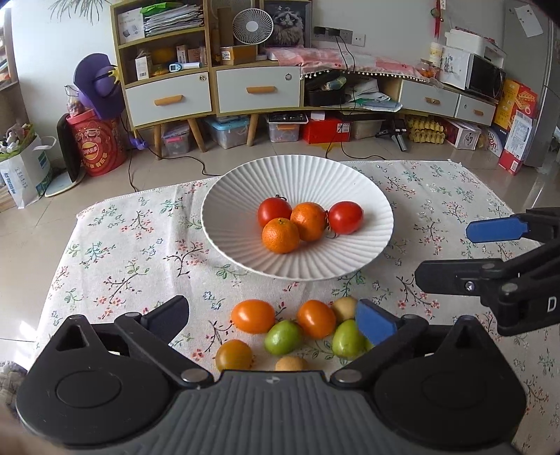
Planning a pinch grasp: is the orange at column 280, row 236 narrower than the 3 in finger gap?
yep
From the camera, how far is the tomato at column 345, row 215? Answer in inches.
10.0 in
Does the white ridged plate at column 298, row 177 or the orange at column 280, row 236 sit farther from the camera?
the white ridged plate
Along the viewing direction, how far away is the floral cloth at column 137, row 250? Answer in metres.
0.288 m
